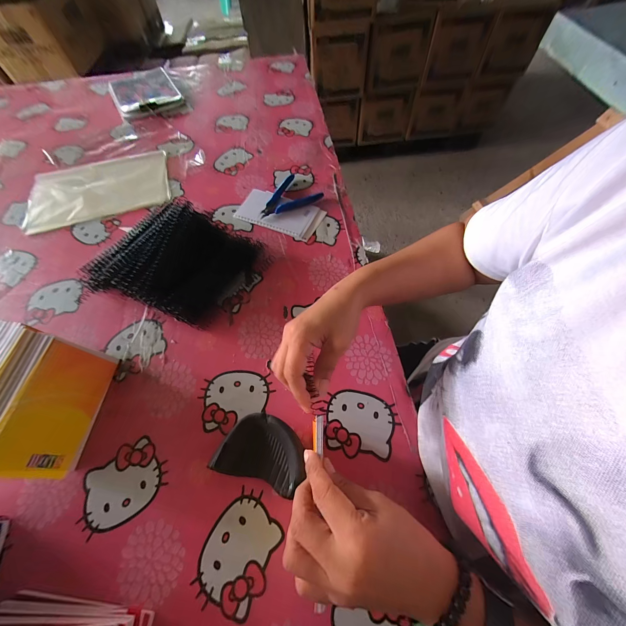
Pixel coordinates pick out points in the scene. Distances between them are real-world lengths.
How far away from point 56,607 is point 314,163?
2.234 feet

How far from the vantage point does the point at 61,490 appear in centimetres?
29.5

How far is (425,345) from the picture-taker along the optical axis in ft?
1.665

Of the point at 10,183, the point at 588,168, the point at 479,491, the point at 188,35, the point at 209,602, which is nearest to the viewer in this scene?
the point at 588,168

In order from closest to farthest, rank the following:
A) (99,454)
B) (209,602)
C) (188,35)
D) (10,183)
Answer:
(209,602), (99,454), (10,183), (188,35)

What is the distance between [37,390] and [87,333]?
0.121 meters

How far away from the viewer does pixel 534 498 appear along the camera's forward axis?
16.6cm

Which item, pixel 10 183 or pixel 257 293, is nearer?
pixel 257 293

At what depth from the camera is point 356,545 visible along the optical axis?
17.2 cm

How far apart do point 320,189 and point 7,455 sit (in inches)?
21.28

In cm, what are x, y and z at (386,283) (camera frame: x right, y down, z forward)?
(8.0, -3.2, 29.4)

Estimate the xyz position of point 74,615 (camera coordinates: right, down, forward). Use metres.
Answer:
(-0.206, 0.261, 0.233)

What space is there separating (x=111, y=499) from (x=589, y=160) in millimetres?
513

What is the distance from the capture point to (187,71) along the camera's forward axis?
0.779m

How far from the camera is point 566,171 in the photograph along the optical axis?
7.91 inches

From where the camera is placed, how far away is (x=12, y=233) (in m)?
0.482

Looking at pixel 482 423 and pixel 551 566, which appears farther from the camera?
pixel 482 423

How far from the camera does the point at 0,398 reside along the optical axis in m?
0.268

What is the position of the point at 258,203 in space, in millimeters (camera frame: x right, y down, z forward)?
(-100, -199, 493)

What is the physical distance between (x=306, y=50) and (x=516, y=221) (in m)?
1.712

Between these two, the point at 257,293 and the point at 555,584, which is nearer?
the point at 555,584

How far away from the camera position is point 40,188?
531 mm

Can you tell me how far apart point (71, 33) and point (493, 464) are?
2178mm
